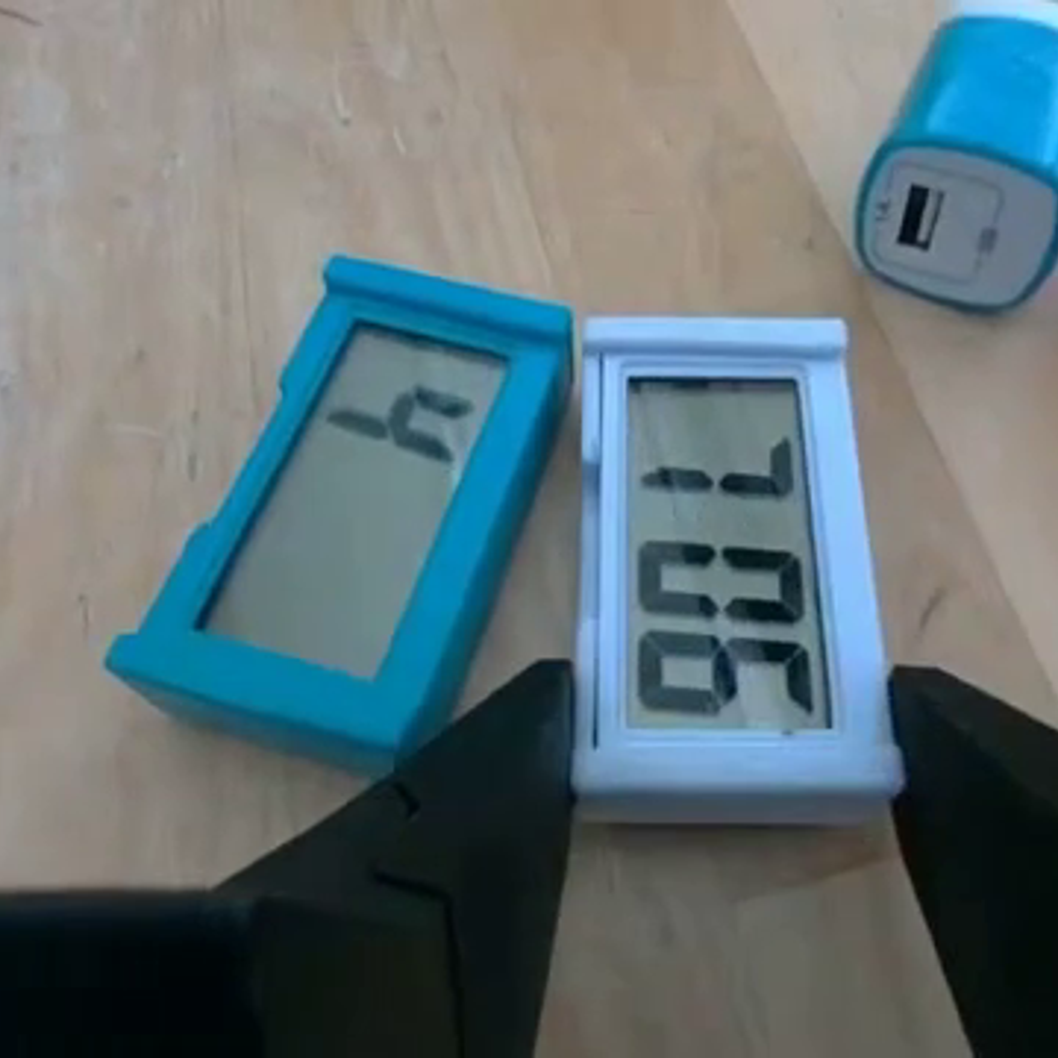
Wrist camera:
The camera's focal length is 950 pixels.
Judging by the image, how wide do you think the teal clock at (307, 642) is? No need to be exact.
3 cm
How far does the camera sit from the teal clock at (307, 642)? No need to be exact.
11 cm
